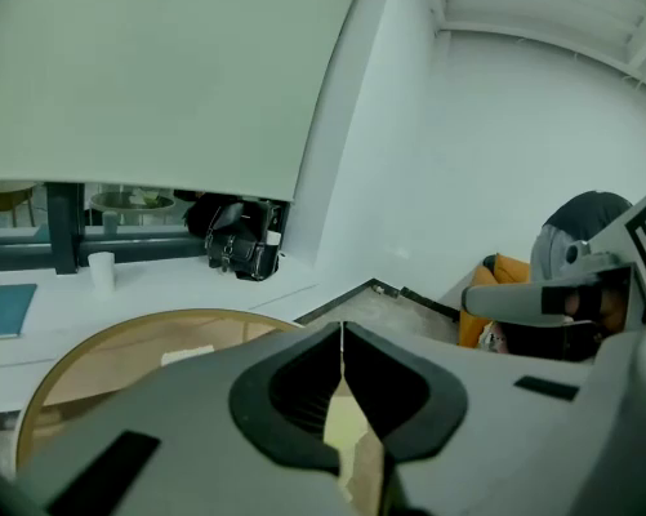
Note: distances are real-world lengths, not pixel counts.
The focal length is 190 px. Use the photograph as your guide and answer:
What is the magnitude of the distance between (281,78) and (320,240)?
0.719 meters

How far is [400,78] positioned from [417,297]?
173.0cm

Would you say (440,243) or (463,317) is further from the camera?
(440,243)

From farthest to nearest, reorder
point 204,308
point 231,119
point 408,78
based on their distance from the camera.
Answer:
1. point 408,78
2. point 231,119
3. point 204,308

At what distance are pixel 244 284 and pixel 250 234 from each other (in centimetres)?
18.6

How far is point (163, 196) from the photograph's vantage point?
783 mm

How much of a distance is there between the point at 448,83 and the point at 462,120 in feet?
1.332

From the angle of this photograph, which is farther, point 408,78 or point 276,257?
point 408,78

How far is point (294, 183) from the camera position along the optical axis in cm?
88.4

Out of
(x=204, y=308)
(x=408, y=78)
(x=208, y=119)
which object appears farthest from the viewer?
(x=408, y=78)

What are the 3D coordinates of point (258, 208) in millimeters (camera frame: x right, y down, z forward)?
(-255, -190, 733)

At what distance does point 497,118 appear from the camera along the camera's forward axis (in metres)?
0.963

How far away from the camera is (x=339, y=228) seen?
99.5cm

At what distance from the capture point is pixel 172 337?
1.187 ft

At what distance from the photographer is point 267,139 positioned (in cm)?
67.4

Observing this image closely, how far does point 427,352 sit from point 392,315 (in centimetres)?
150.2

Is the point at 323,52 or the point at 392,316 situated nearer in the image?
the point at 323,52

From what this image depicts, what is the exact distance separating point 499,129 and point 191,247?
2.189m

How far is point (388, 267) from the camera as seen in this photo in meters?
1.752

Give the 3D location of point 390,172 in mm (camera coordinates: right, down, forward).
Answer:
(457, -584, 1199)

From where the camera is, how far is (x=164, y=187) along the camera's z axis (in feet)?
1.598

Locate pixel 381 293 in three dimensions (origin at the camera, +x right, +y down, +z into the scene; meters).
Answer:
(0.523, 0.332, 1.737)

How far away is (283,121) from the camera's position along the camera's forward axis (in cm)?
68.1
